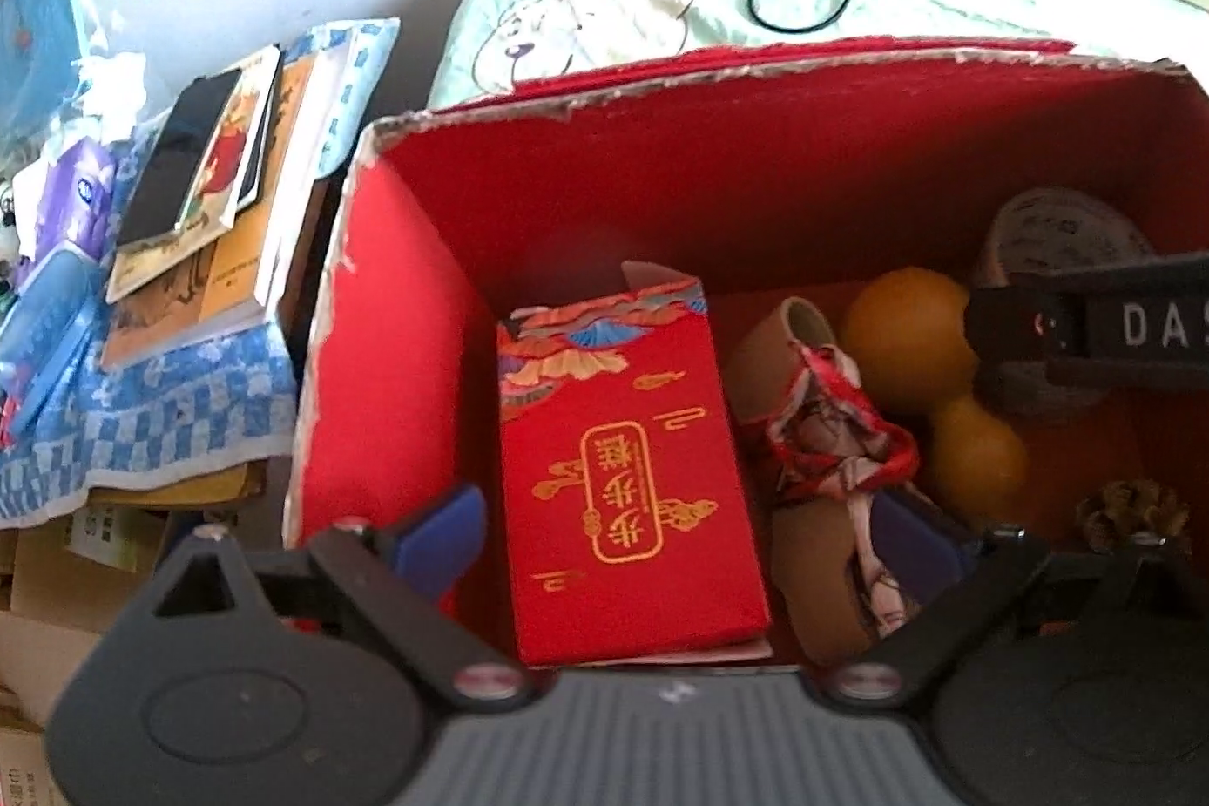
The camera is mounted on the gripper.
Which side of the packet near (628, 479) would I tap, right or left as seen in the image, to move it closer to the yellow toy? -> Left
To centre the red box near (384, 314), which direction would be productive to pan, left or right? -> Left
Cutting the photo along a vertical line between the packet near (628, 479) and the yellow toy, which half, left or right, would the packet near (628, 479) end up in? -> Left
After turning the picture upside down, would the packet near (628, 479) end up nearer the bottom edge than the yellow toy? -> No
